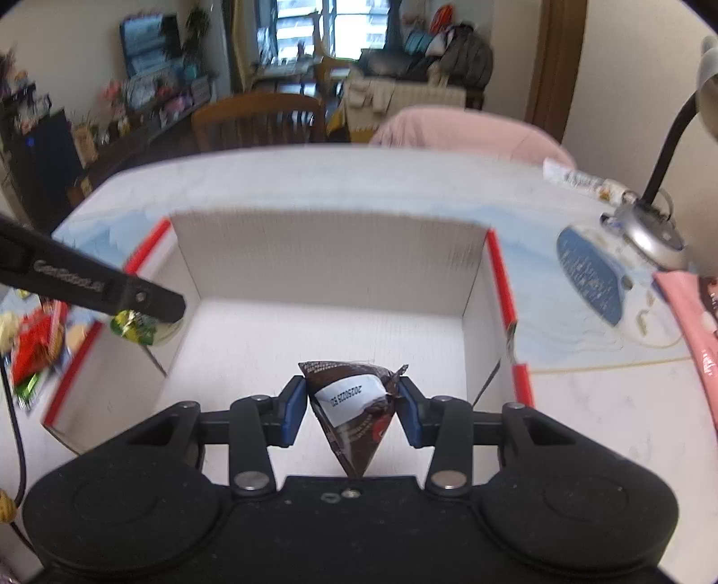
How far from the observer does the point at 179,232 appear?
27.3 centimetres

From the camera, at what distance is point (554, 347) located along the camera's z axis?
29.1 centimetres

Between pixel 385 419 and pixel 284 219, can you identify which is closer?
pixel 385 419

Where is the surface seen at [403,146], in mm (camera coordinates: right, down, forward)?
(121, -385, 739)

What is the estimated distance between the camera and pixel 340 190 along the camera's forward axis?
47.9 centimetres

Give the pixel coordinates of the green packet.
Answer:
(134, 327)

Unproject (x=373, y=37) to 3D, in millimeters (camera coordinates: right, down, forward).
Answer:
(275, -3673, 3487)

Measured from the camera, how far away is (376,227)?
0.258 m

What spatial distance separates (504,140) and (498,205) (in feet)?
1.000

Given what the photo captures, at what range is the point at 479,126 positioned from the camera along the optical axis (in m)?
0.648

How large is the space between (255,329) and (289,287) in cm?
5.2

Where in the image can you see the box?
(323,260)

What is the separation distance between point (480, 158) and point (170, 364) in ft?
2.003

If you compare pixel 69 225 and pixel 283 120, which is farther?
pixel 283 120

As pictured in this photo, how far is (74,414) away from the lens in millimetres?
151

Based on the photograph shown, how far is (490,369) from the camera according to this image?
0.215 m

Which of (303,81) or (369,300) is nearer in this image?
(369,300)

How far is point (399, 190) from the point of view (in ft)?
1.563

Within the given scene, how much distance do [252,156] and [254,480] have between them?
644 millimetres

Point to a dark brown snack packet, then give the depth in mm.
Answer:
(355,413), 116 mm
